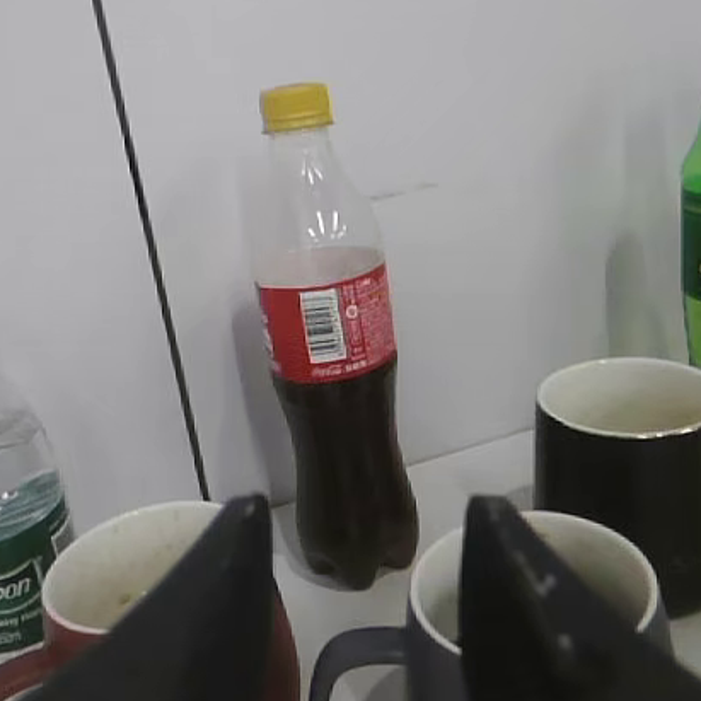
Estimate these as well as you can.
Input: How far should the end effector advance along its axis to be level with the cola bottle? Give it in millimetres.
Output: around 245 mm
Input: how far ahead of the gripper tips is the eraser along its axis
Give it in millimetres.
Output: I'd need a view that shows the eraser, and this one doesn't.
